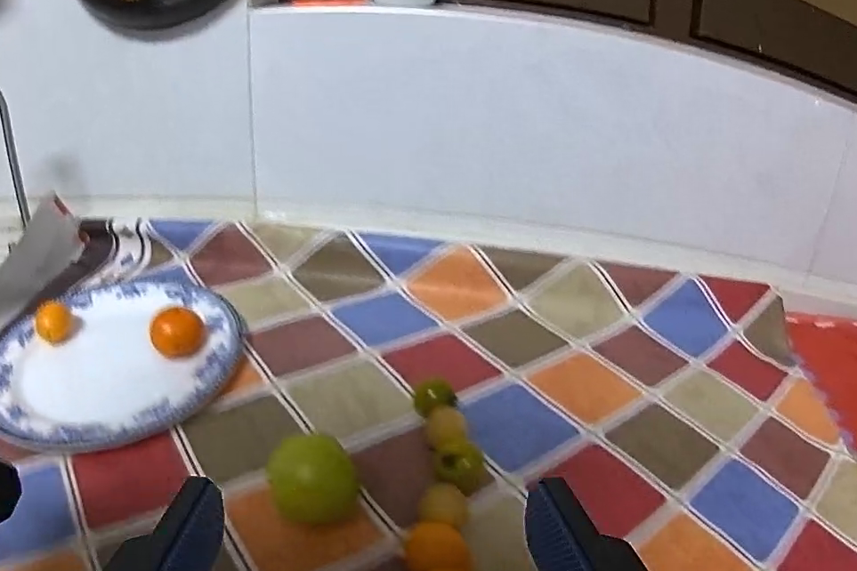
<question>If this photo were printed on thin paper, held up to a light and viewed from the back, on which side would the blue-rimmed white plate at x=73, y=409 be: right or left?</question>
<answer>right</answer>
<question>Which border of the frame, left or right, lies furthest from the folded paper at x=11, y=293?</question>
<answer>right</answer>
<question>Which side should I shove the blue-rimmed white plate at x=73, y=409 from, left or right, so it slides out of the frame across the closer side edge?</question>
<answer>right</answer>
<question>Would the folded paper at x=11, y=293 have to move rightward in the picture to reach its centre?</question>
<answer>yes</answer>
